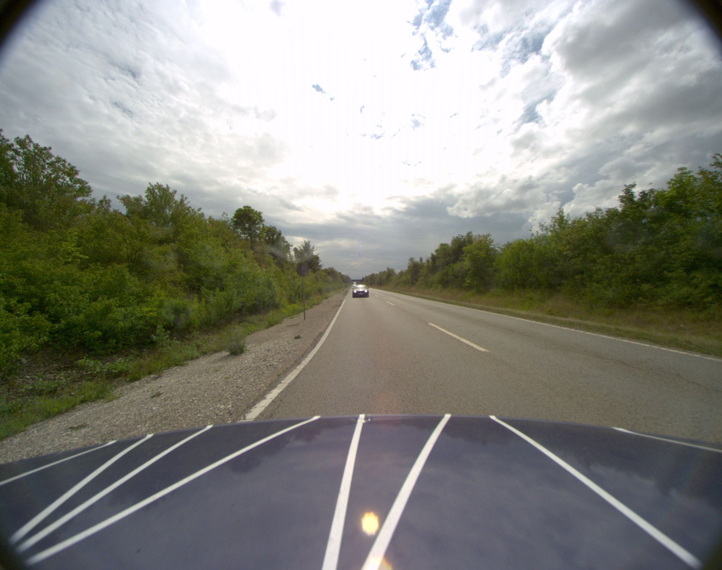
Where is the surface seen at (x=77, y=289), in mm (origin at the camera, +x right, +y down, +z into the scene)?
(-6463, 45, 5751)

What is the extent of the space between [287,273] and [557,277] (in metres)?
22.1

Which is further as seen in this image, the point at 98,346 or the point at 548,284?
the point at 548,284

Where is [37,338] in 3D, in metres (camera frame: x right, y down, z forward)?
(-5.88, 0.92, 4.58)

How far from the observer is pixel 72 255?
6522mm

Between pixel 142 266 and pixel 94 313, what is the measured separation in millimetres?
4684

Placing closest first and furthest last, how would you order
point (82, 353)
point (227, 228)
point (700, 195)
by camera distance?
point (82, 353) < point (700, 195) < point (227, 228)

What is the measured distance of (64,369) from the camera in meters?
4.73

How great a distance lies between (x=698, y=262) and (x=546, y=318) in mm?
5923

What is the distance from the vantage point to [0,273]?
4.84 m

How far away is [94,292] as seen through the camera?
634 cm

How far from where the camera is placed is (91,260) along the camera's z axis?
7617 millimetres

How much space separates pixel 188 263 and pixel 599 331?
17214 millimetres

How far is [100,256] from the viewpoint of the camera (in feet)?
25.0

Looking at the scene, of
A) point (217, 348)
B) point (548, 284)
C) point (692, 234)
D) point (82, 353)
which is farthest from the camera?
point (548, 284)

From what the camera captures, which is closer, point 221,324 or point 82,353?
point 82,353

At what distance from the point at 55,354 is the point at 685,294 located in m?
16.8

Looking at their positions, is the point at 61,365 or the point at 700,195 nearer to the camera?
the point at 61,365

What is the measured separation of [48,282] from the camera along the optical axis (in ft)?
17.8

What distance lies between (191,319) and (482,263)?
2228cm

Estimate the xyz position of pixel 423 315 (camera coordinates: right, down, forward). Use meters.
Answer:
(2.97, 1.32, 12.27)

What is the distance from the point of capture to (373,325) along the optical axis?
9783 millimetres

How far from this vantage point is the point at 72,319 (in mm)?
4995
